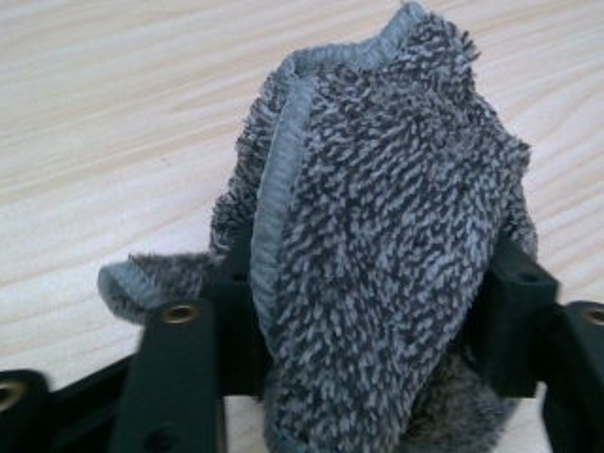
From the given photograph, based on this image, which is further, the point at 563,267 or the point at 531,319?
the point at 563,267

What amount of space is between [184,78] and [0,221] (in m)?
0.092

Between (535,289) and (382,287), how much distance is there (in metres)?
0.027

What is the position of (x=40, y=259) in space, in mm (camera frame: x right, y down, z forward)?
(-92, 12, 151)

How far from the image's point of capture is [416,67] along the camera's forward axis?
0.088 metres

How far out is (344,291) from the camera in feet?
0.227

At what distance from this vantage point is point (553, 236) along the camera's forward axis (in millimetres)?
138

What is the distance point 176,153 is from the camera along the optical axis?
0.553ft

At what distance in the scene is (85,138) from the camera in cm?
17.5

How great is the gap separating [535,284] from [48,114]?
0.648 feet

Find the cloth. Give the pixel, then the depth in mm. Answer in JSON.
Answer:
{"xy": [376, 218], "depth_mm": 71}

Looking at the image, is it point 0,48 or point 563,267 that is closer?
point 563,267

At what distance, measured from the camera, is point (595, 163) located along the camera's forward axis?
0.151 metres

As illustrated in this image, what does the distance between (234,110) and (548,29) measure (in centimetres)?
15.4

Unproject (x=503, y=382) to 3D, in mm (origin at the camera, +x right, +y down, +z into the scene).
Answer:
(38, 29, 74)

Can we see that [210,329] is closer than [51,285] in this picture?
Yes

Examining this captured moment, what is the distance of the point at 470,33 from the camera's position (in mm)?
189

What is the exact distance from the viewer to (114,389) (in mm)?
67
